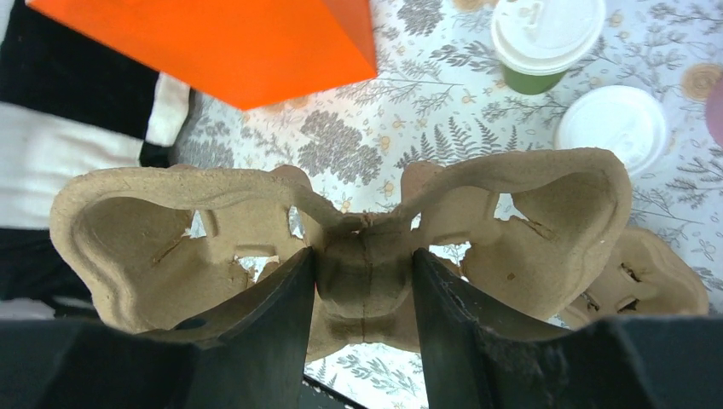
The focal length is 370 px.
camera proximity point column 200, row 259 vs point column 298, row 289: Point column 298, row 289
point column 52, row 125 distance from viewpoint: 44.1 centimetres
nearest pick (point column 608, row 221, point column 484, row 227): Point column 608, row 221
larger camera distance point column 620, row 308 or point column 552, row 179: Point column 620, row 308
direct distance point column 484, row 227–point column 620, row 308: 28.7 centimetres
